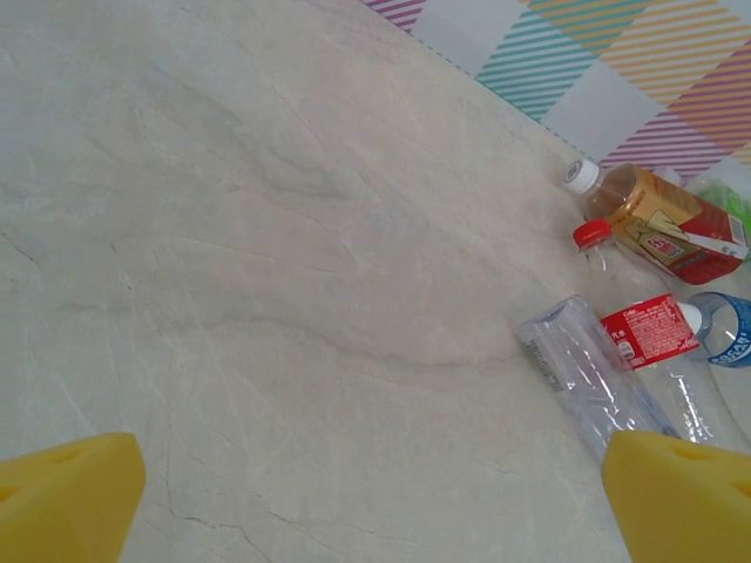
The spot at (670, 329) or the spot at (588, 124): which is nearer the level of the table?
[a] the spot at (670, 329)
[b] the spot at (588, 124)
[b]
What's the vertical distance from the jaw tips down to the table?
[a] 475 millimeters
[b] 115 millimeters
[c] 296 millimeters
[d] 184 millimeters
[d]
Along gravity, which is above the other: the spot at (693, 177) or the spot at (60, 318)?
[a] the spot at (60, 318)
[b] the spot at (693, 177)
[b]
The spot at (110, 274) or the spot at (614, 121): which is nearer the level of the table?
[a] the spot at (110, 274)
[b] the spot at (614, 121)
[a]
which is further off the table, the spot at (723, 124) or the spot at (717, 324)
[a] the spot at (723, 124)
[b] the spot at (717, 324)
[a]
